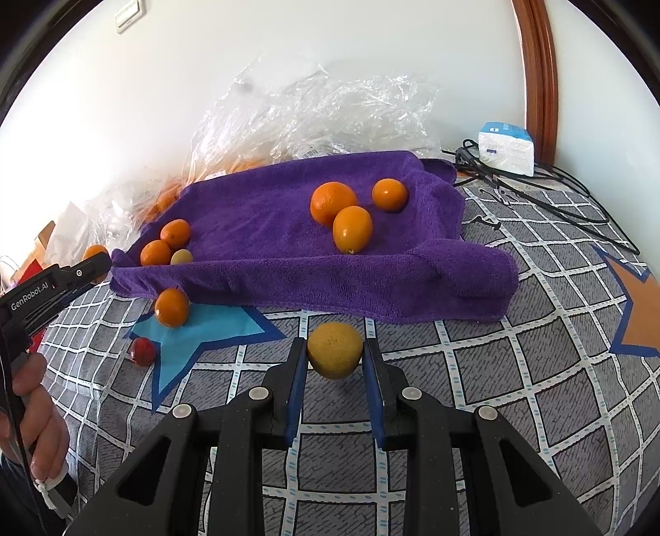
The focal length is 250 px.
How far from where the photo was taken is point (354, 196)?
0.214 meters

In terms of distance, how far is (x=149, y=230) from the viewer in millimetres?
264

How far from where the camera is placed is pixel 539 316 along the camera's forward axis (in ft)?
0.405

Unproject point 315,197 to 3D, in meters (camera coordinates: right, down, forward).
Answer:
(-0.017, -0.074, 0.217)

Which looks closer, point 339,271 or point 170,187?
point 339,271

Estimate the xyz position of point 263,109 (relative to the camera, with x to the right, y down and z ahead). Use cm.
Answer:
(-12.2, -29.2, 35.0)

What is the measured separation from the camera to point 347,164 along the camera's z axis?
0.294m

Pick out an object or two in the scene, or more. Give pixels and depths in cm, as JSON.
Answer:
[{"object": "yellow fruit", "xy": [335, 349], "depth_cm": 10.7}, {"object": "checked cloth", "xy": [474, 371], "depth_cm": 11.7}]

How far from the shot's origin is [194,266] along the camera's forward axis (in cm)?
17.5

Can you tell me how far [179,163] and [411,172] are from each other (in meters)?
0.490

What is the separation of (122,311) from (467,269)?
32.6cm

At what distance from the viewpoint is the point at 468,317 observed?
5.44 inches

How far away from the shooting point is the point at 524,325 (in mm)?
124

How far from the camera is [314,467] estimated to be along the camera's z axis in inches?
3.86

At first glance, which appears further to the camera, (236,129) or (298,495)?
(236,129)

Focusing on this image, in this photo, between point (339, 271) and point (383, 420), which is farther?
point (339, 271)

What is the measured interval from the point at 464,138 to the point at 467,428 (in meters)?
0.515

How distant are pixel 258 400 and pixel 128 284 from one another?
0.250 meters
